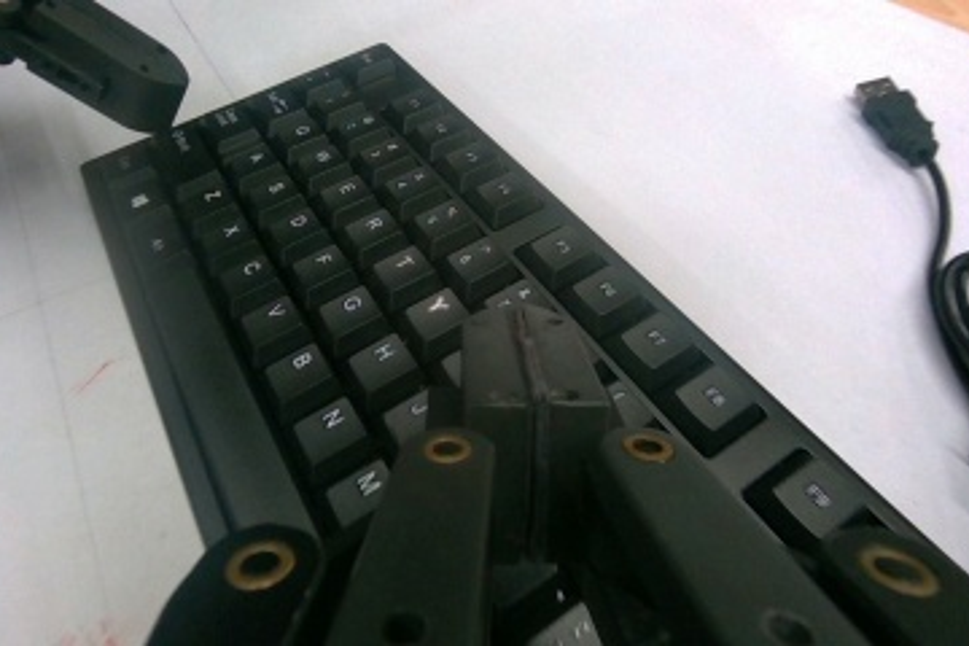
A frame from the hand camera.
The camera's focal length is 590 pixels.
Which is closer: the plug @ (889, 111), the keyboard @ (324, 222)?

keyboard

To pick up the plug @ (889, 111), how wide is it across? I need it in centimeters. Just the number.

1.6

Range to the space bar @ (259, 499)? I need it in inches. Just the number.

5.1

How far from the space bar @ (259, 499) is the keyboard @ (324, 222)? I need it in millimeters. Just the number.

89

